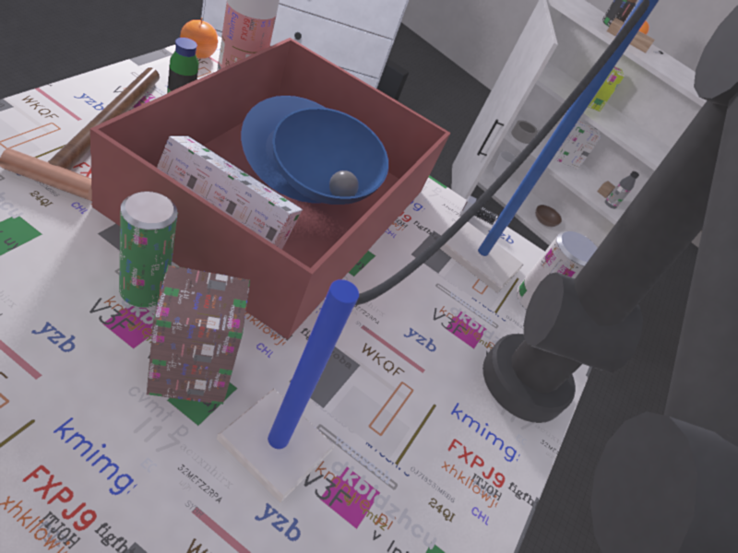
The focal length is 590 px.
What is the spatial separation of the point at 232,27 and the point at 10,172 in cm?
38.0

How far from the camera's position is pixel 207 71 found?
101.2 cm

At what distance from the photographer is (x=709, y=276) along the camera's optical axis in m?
0.382

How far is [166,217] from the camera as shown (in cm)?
58.1

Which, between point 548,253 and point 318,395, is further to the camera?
point 548,253

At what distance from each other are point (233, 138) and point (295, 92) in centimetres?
14.6

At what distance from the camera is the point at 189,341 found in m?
0.531

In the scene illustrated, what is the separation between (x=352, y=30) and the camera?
84.36 inches

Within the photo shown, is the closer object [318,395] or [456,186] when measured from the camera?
[318,395]

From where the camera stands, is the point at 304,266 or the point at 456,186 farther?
the point at 456,186

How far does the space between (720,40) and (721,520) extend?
1.348ft

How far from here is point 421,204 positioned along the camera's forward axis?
0.955 meters

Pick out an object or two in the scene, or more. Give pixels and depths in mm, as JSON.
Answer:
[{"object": "can", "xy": [145, 247], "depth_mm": 587}, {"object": "ball", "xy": [343, 184], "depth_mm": 777}, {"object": "box", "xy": [196, 335], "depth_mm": 524}, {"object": "hammer", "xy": [77, 145], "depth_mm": 762}]

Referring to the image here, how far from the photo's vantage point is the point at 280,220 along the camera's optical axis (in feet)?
2.282

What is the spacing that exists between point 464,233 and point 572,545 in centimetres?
112.6

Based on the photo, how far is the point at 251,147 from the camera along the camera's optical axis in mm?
795

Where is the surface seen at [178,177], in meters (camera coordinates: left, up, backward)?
(0.234, 0.122, -0.722)

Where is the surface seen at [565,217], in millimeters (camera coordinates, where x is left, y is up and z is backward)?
(-882, 266, -2629)
